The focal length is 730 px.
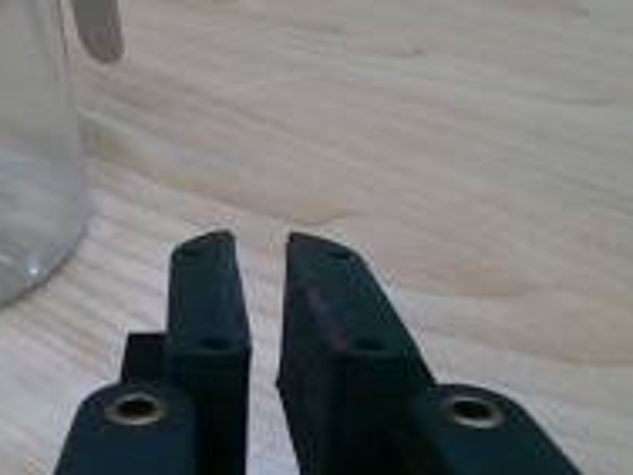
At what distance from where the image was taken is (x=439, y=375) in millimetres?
174

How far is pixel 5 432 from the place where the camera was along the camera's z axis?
149 millimetres

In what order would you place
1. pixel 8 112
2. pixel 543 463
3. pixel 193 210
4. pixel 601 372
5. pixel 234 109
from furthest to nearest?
pixel 234 109, pixel 193 210, pixel 601 372, pixel 8 112, pixel 543 463

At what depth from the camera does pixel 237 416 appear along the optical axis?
0.075m

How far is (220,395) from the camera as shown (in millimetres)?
74

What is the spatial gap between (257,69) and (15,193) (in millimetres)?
126

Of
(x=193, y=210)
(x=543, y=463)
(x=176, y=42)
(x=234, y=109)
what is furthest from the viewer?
(x=176, y=42)

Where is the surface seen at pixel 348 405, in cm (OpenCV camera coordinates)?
(0.3, 1.7, 7.5)

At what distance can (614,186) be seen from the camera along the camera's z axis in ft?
0.761

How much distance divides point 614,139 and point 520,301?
3.30 inches

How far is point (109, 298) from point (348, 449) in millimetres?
119

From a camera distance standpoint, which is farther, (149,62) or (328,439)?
(149,62)

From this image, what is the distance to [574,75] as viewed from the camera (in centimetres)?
27.6

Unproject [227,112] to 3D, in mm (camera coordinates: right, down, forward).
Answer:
(-30, -41, 244)

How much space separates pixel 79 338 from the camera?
0.170 meters

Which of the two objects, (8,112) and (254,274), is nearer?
(8,112)

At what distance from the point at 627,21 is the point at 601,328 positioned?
16.8cm

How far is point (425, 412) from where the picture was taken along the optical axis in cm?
7.1

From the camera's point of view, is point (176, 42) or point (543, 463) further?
point (176, 42)

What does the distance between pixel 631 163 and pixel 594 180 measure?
0.016 metres

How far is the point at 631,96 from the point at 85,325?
0.658ft

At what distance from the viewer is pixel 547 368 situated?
0.179 meters

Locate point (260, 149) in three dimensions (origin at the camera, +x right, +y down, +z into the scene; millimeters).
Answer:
(-18, -27, 231)
